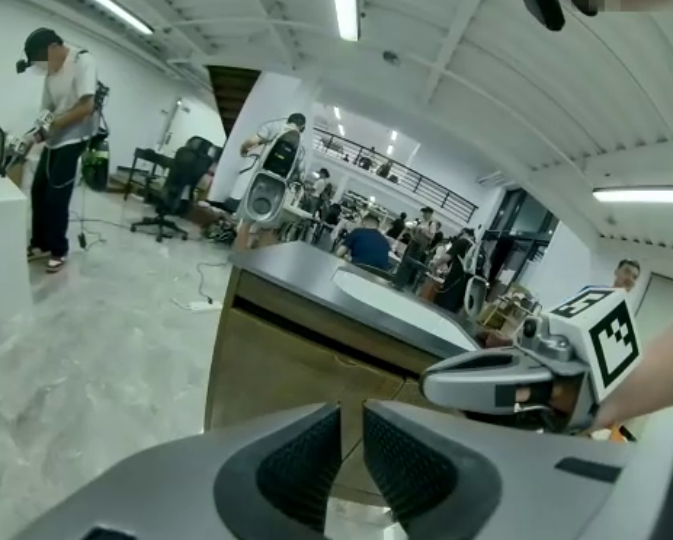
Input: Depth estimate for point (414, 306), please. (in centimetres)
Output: 69 centimetres
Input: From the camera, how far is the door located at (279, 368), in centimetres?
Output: 42 centimetres
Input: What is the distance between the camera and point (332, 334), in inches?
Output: 15 inches
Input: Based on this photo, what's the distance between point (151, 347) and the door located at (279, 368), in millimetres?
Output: 983 millimetres
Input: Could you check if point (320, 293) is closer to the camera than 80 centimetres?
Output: yes
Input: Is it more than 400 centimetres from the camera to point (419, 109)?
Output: no
